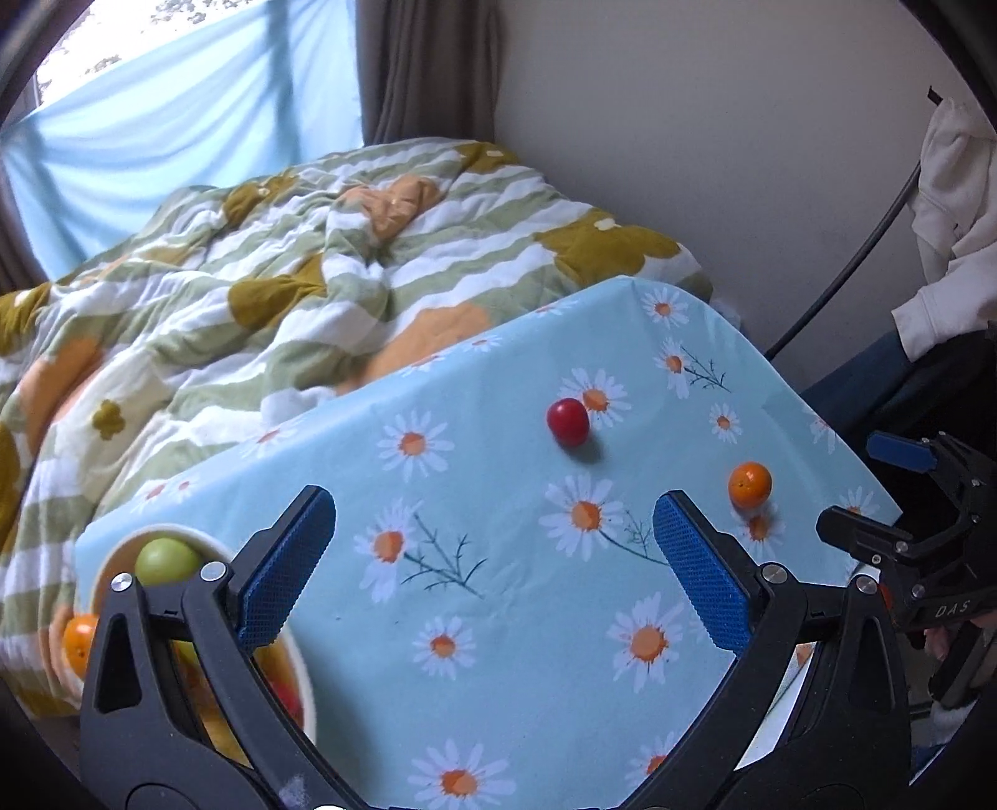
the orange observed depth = 0.238 meters
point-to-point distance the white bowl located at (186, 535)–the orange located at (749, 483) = 0.396 meters
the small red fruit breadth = 0.029 meters
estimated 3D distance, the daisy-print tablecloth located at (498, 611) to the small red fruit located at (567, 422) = 0.136 meters
